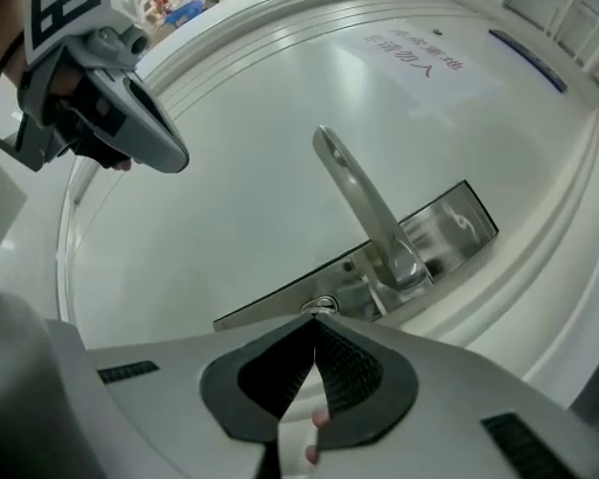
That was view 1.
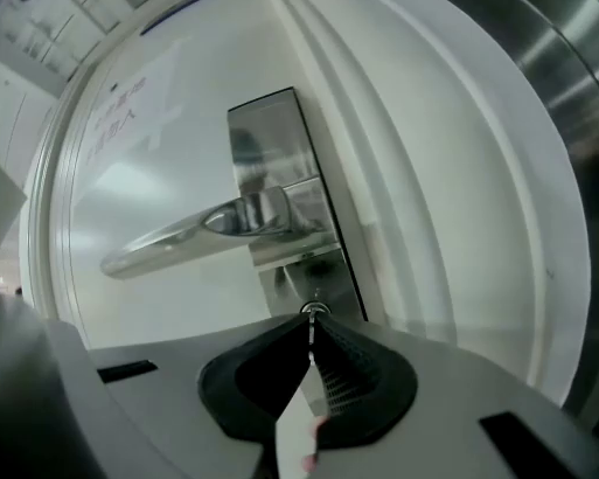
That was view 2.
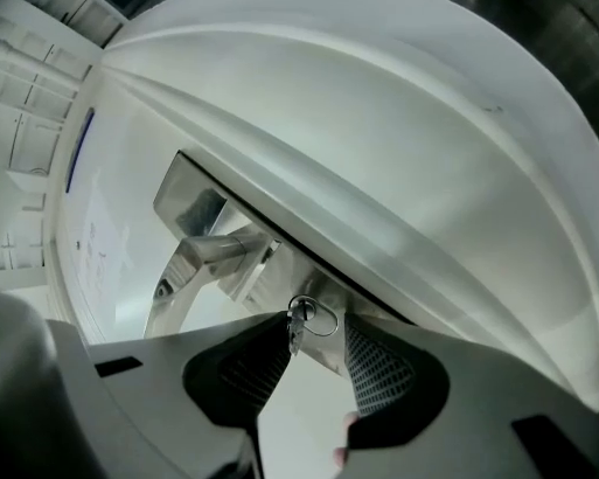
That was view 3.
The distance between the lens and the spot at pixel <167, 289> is 0.083 meters.
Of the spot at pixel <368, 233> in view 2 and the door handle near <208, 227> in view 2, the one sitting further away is the spot at pixel <368, 233> in view 2.
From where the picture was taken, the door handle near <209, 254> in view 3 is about 0.093 meters away.
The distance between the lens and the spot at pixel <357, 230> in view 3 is 0.090 meters.
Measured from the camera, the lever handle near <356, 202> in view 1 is 0.111 meters away.
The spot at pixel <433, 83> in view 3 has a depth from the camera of 0.054 meters.
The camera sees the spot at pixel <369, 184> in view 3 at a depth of 0.081 meters.
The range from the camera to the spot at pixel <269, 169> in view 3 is 0.100 meters.
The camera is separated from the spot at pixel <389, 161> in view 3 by 0.074 meters.
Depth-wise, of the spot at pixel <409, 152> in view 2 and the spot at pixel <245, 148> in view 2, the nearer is the spot at pixel <409, 152> in view 2.
